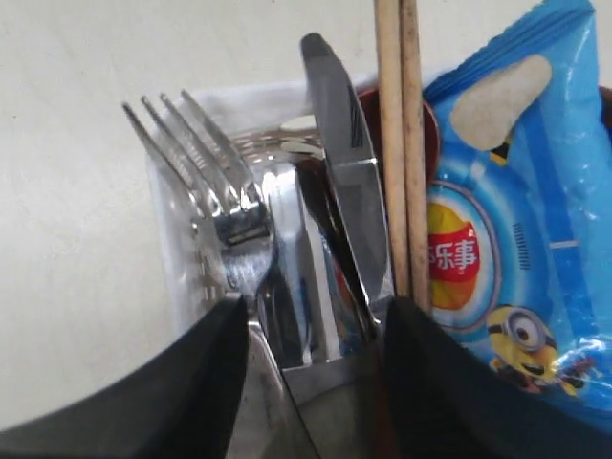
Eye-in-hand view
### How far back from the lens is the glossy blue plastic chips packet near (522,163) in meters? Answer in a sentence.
In camera coordinates, the glossy blue plastic chips packet near (522,163) has a depth of 0.136 m.

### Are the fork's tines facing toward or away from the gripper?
The fork's tines point away from the gripper.

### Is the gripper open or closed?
Slightly open

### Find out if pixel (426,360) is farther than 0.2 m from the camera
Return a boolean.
false

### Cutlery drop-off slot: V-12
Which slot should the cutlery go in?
The cutlery should go in slot V-12.

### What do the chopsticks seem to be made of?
They seem to be made of wood.

